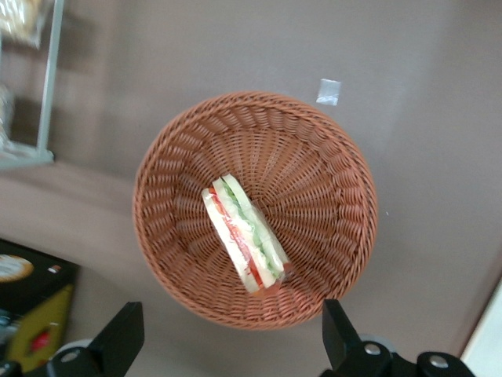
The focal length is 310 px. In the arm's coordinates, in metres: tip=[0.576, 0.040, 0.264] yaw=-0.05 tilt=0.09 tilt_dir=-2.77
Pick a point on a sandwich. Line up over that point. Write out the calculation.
Sandwich: pixel (245, 235)
Going straight down, the gripper lands at: (256, 202)
Error right in the picture: about -0.010 m
Error up in the picture: about -0.028 m
Picture right, in the arm's axes = (cos(yaw), sin(yaw)) = (cos(-0.05), sin(-0.05)) = (0.999, -0.050)
Picture up, in the arm's axes = (-sin(yaw), cos(yaw)) = (0.050, 0.999)
Move = error right * picture right + error up * picture up = -0.010 * (0.999, -0.050) + (-0.028) * (0.050, 0.999) = (-0.011, -0.027) m
New position = tip + move = (0.576, 0.040) + (-0.011, -0.027) = (0.565, 0.013) m
Distance to move = sqrt((-0.011)^2 + (-0.027)^2) = 0.029 m
Lined up before the move (within 0.02 m)? 0.029 >= 0.02, so no
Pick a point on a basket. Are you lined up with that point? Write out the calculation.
Basket: pixel (344, 157)
Going straight down, the gripper lands at: (256, 202)
Error right in the picture: about 0.101 m
Error up in the picture: about 0.053 m
Picture right, in the arm's axes = (cos(yaw), sin(yaw)) = (cos(-0.05), sin(-0.05)) = (0.999, -0.050)
Picture up, in the arm's axes = (-sin(yaw), cos(yaw)) = (0.050, 0.999)
Move = error right * picture right + error up * picture up = 0.101 * (0.999, -0.050) + 0.053 * (0.050, 0.999) = (0.104, 0.048) m
New position = tip + move = (0.576, 0.040) + (0.104, 0.048) = (0.680, 0.088) m
Distance to move = sqrt(0.104^2 + 0.048^2) = 0.115 m
Lined up (within 0.02 m)? 0.115 >= 0.02, so no
